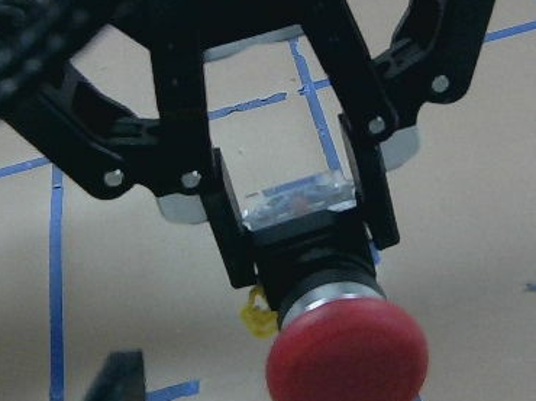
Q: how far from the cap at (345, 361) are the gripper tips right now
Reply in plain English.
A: 0.3 centimetres.
